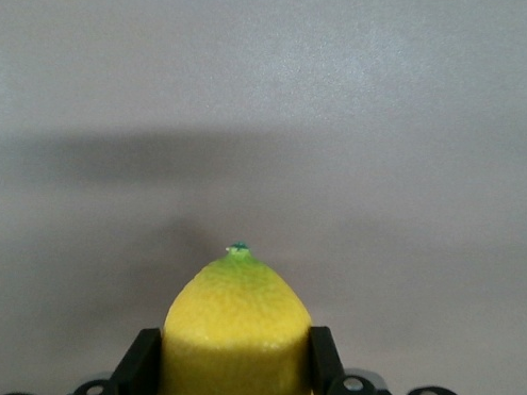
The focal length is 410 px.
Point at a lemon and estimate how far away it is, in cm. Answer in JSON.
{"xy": [234, 371], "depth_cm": 12.3}
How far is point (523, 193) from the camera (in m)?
0.241
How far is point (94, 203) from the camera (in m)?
0.240
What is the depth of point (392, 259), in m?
0.249
